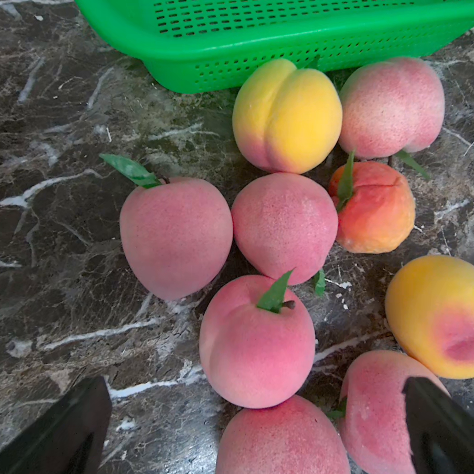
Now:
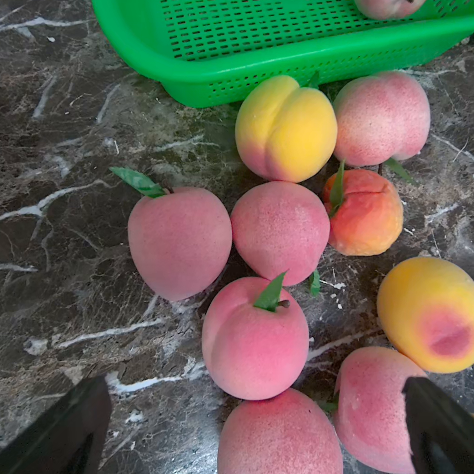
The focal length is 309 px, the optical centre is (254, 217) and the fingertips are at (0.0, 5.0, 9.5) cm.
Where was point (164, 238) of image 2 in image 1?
[159, 232]
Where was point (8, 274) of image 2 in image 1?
out of view
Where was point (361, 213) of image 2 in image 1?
[372, 208]
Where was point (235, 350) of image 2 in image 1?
[236, 355]
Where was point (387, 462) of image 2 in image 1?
out of view
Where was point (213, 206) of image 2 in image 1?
[213, 198]
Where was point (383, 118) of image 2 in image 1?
[396, 106]
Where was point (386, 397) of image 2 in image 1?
[399, 406]
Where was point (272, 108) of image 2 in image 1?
[269, 93]
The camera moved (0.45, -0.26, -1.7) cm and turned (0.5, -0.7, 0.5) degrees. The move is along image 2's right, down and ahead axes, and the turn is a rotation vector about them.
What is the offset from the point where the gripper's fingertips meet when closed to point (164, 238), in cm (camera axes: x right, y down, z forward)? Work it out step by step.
In image 1: (159, 232)
Lens distortion: small
Without the rotation = (159, 232) rotated by (-0.5, 0.7, -0.5) degrees = (163, 235)
Parallax in y = 235 - 238 = -3 px, too small to triangulate
Depth ≈ 20.0 cm
Right of the camera = (x - centre x) × depth / focal length = (164 - 254) × 20.0 / 309 = -5.8 cm
Down from the camera = (y - centre y) × depth / focal length = (238 - 217) × 20.0 / 309 = 1.4 cm
Offset = (right, down, depth) - fingertips = (-5.8, 1.4, 20.0) - (0.0, 5.0, 9.5) = (-5.8, -3.6, 10.5) cm
Between the fingers? no
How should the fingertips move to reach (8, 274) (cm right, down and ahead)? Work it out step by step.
In image 1: out of view, so can't triangulate
Depth ≈ 24.7 cm
Right of the camera ≈ -19.7 cm
Down from the camera ≈ 4.3 cm
Offset = (right, down, depth) - fingertips = (-19.7, 4.3, 24.7) - (0.0, 5.0, 9.5) = (-19.7, -0.7, 15.2) cm
Between the fingers? no
